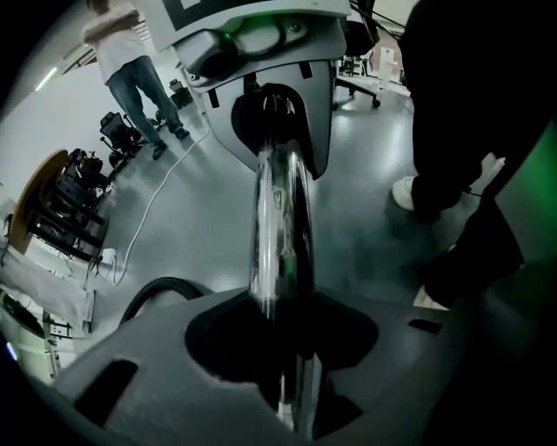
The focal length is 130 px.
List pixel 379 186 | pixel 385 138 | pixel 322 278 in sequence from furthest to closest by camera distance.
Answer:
pixel 385 138
pixel 379 186
pixel 322 278

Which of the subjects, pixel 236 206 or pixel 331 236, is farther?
pixel 236 206

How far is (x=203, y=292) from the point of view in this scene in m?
0.312

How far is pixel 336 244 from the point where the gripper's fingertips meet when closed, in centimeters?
26.2

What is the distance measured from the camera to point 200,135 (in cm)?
83.6

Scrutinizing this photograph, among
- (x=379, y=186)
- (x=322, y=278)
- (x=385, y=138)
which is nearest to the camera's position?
(x=322, y=278)

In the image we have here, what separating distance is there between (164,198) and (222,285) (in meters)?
0.574

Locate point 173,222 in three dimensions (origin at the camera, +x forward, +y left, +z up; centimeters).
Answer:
(45.2, 42.9, -0.3)

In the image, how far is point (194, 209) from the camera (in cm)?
45.6

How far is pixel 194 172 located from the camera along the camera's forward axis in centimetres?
57.8

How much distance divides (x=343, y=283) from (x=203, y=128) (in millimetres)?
1425

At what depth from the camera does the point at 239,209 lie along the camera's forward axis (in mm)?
416

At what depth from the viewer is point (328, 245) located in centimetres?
33.1

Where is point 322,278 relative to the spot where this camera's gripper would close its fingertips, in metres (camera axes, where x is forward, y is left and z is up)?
(0.190, -0.100, -0.086)

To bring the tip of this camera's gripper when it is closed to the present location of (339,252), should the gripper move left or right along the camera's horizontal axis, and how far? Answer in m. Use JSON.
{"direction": "right", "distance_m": 0.151}

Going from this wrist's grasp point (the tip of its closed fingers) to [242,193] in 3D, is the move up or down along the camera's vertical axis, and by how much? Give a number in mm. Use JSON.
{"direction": "up", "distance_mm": 151}

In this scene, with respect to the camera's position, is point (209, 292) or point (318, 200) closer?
point (209, 292)

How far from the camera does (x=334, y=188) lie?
0.410 meters

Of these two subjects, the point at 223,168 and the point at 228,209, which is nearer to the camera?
the point at 228,209

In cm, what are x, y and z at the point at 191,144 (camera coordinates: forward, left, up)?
(78.8, 64.7, 58.0)

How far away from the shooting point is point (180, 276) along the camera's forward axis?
341 millimetres

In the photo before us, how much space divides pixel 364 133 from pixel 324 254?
0.653 meters

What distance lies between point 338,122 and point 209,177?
750 mm

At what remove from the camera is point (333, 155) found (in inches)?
18.96

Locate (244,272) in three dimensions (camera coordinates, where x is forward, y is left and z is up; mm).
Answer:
(326, 91, -133)

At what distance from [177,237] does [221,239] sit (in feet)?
0.654

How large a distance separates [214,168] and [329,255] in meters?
0.591
